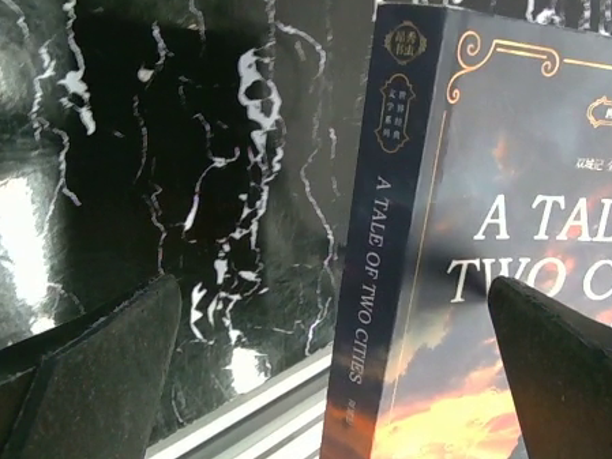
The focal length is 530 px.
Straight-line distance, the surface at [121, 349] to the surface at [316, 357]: 10.7 inches.
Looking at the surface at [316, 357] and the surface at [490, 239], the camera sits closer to the surface at [490, 239].
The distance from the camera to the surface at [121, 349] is 4.4 inches.
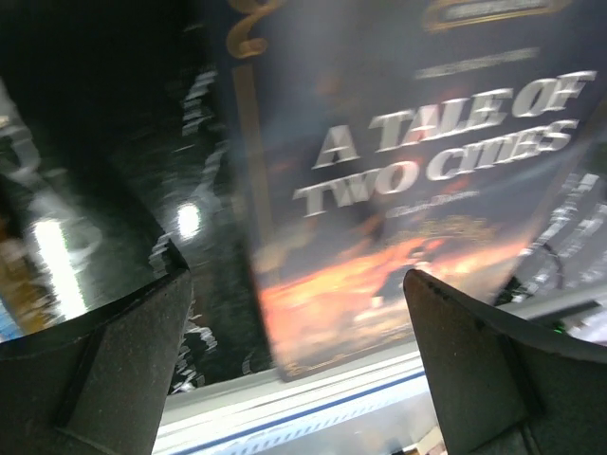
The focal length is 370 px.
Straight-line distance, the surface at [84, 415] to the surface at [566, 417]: 3.6 inches.
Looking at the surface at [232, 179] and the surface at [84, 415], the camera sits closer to the surface at [84, 415].
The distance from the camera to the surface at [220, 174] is 4.9 inches.
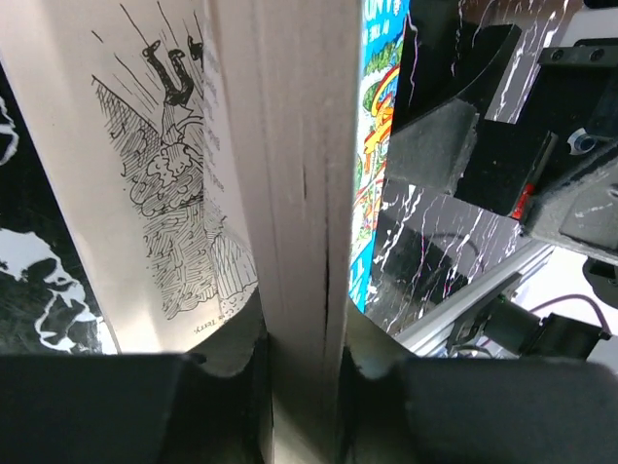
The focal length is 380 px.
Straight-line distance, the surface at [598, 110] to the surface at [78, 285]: 9.2 inches.
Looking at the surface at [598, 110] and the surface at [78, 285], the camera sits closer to the surface at [78, 285].
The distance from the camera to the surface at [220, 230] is 5.7 inches.
